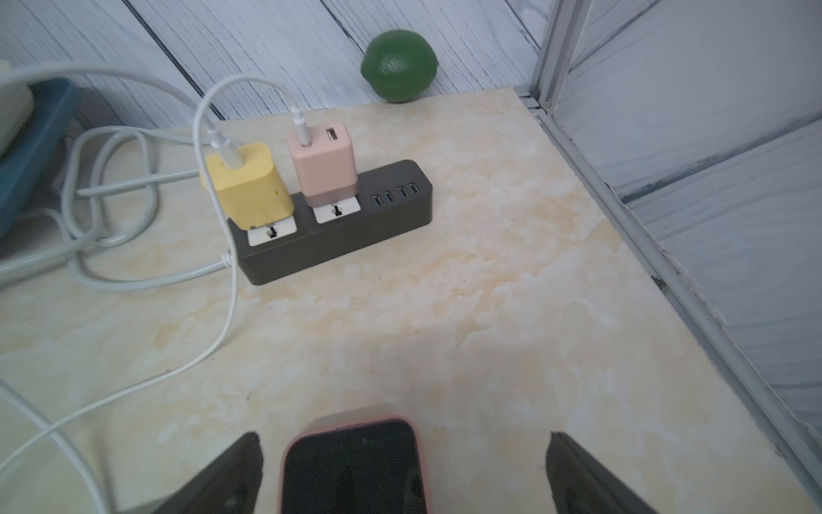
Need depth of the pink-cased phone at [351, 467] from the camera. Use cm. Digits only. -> 14
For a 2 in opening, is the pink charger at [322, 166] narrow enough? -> yep
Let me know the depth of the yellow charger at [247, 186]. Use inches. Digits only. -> 7
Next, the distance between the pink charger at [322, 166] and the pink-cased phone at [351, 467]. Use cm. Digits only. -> 16
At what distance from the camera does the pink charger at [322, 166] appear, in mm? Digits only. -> 186
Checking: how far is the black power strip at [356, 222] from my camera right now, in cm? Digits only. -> 21
